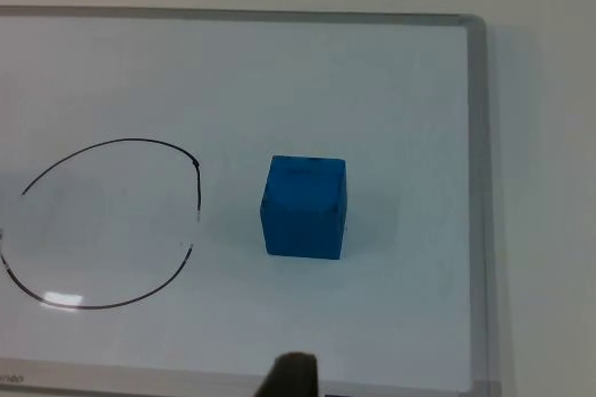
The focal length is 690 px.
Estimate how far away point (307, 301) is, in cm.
45.1
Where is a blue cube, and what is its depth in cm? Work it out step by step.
Position in the image: (303, 210)
Edges: (300, 257), (306, 158)
Apparent size = sqrt((306 - 300)**2 + (257 - 158)**2) = 99 px
Physical size ~ 6.7 cm
Distance from the camera = focal length * physical size / apparent size = 690 * 6.7 / 99 = 46.7 cm
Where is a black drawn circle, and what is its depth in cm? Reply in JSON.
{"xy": [18, 281], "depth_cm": 47.2}
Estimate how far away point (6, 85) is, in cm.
61.1
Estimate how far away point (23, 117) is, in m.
0.581
